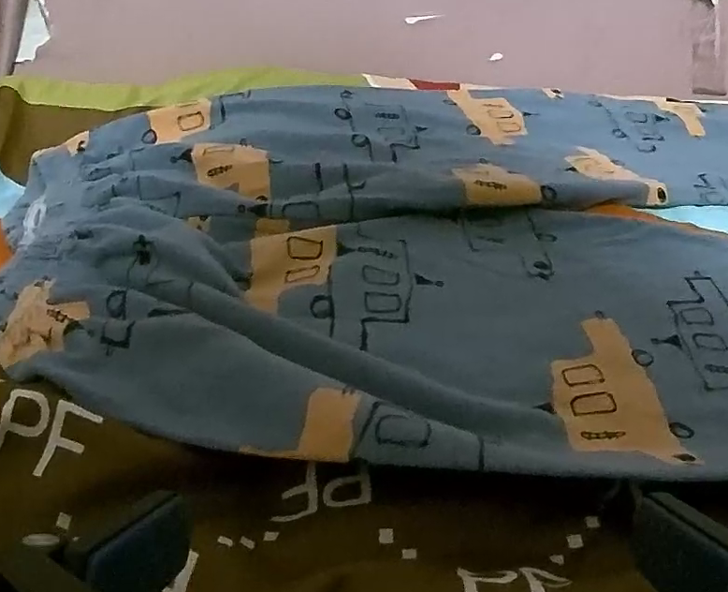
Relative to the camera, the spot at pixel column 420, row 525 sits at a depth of 200 mm.
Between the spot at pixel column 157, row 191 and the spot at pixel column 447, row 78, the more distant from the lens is the spot at pixel column 447, row 78.
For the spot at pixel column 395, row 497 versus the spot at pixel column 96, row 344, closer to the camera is the spot at pixel column 395, row 497.
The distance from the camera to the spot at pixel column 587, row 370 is 258 mm.
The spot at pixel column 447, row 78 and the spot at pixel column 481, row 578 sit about 480 mm from each other.
